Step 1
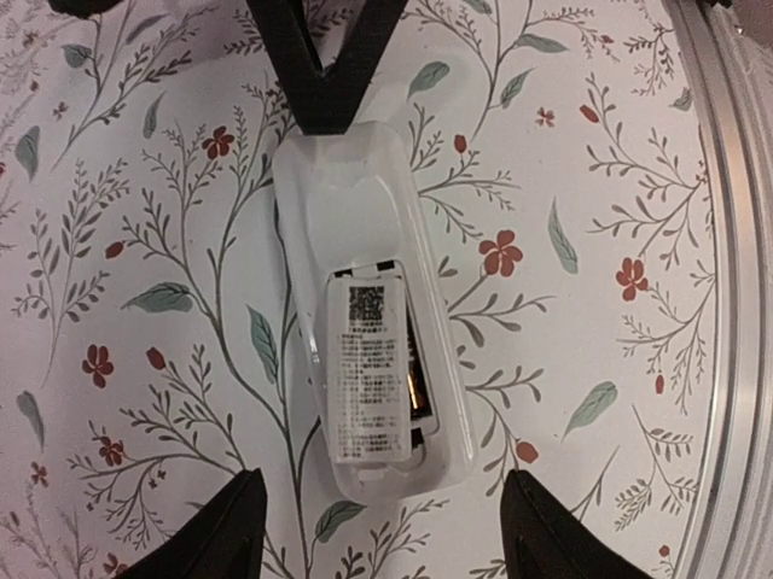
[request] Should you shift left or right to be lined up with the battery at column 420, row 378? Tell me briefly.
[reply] The battery at column 420, row 378? right.
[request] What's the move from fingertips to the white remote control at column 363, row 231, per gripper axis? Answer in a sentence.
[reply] Go 0.007 m to the left, 0.047 m up and 0.063 m forward.
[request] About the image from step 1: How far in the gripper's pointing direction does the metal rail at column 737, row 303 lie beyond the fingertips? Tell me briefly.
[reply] Roughly 0.078 m.
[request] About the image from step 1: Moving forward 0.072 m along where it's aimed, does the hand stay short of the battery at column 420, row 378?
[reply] No.
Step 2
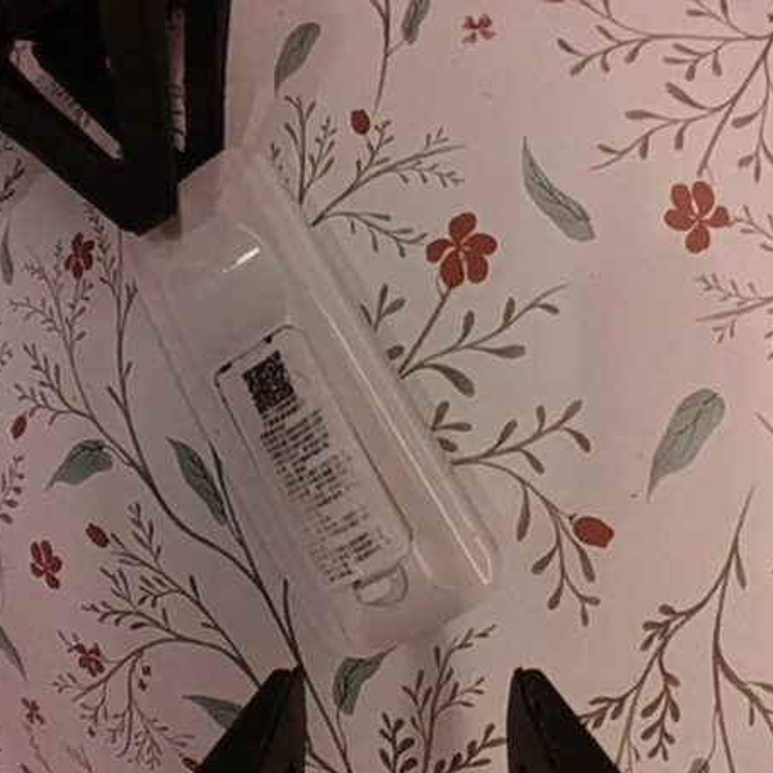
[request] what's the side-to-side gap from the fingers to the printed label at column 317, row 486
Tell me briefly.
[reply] 0.019 m to the left or so.
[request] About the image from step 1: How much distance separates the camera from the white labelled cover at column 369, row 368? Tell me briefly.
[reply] 0.119 m.
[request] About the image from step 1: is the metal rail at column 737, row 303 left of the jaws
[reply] No.
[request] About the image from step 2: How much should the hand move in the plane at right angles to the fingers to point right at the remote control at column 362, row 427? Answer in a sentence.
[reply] Shift it 0.010 m to the left and 0.028 m up.
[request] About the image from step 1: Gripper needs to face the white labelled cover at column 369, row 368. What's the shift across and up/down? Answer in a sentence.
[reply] Correction is 0.005 m to the left and 0.014 m up.
